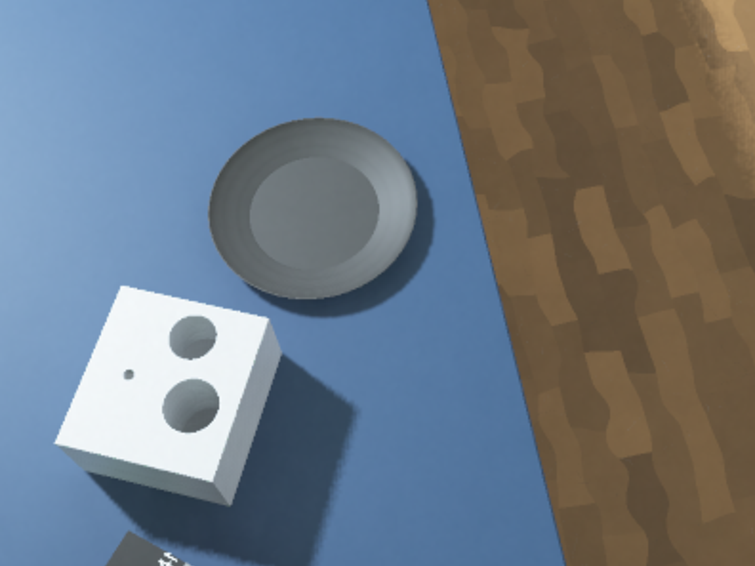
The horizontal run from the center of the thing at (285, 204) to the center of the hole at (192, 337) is 16.7 cm.
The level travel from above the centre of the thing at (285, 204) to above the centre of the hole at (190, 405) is 21.5 cm.
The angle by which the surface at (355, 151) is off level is 19 deg.
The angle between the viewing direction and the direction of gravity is 26 deg.
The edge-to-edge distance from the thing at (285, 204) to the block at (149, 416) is 4.2 cm.
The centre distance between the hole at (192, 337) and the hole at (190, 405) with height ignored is 5.5 cm.
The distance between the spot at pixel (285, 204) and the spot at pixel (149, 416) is 24.0 cm.
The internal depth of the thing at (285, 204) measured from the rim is 1.4 cm.
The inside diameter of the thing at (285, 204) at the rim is 18.0 cm.
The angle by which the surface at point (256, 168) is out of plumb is 71 deg.
